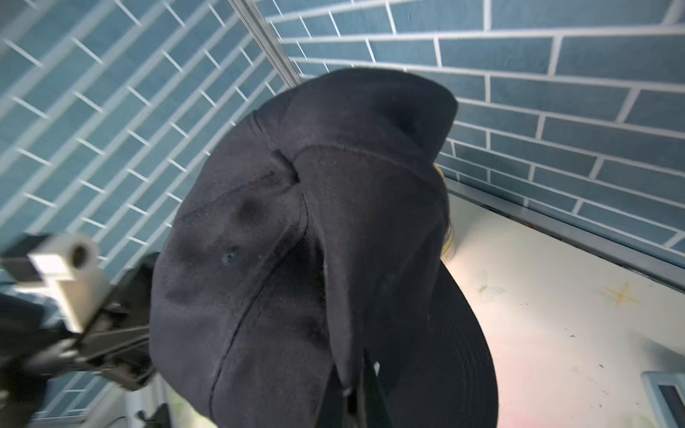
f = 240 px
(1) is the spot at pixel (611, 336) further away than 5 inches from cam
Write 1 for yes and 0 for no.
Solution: 1
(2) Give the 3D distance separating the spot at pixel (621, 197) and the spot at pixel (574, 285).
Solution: about 4.6 inches
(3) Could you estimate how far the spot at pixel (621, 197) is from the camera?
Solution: about 11.1 inches
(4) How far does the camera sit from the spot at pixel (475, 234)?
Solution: about 16.3 inches
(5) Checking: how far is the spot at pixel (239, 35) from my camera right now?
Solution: about 21.1 inches
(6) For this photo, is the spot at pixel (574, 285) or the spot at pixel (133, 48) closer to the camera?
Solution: the spot at pixel (574, 285)
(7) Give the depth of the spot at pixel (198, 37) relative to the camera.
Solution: about 19.6 inches
